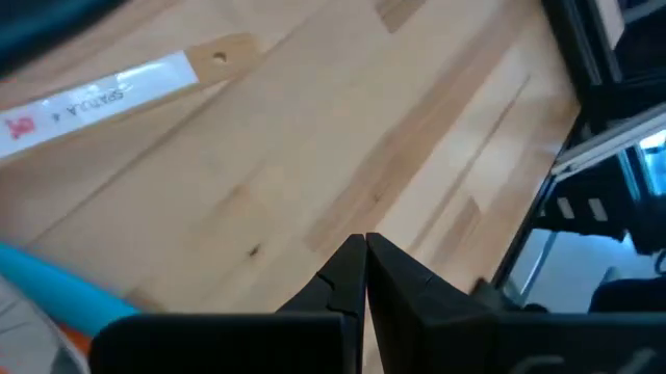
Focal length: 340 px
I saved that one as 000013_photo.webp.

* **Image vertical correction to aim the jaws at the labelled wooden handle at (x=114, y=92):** up
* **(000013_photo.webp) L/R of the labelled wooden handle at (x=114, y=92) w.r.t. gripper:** left
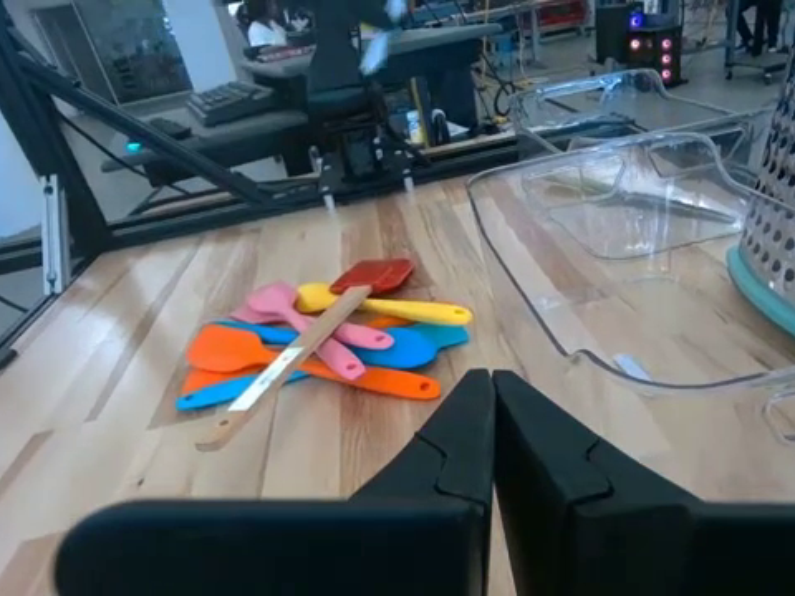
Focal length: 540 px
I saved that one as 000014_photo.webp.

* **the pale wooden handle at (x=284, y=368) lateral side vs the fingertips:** left
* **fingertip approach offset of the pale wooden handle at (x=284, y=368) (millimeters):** 197
